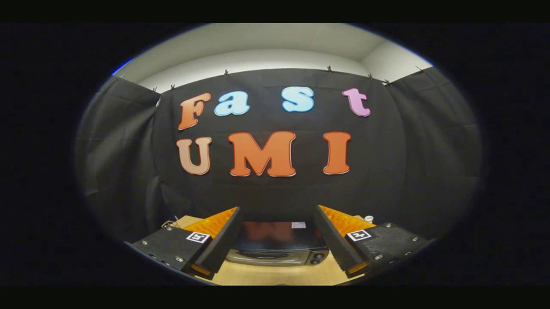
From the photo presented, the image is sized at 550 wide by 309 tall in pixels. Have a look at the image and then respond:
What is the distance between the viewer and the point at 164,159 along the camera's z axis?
3.045 ft

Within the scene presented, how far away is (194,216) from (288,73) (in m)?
1.531

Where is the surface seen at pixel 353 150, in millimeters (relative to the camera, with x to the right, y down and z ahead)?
(525, -79, 891)

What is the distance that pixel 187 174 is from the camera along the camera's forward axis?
930 millimetres

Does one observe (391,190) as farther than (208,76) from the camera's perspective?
No

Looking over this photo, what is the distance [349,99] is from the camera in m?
0.900

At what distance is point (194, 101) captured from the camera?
0.927 m

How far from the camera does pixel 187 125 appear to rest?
92.9 centimetres

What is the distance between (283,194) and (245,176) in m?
0.284

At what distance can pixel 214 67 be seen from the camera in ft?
3.973

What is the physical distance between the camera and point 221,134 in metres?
0.916

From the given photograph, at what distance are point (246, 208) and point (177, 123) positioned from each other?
0.980 metres

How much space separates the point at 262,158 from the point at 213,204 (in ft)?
1.793

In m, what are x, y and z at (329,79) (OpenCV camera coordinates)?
(0.412, -0.747, 0.905)

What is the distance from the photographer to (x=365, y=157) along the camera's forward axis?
0.888m

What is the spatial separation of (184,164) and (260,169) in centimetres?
62.2

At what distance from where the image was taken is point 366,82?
897 mm

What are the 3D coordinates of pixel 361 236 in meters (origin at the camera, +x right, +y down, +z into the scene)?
(0.060, 0.063, 0.074)

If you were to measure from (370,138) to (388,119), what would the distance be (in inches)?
13.20
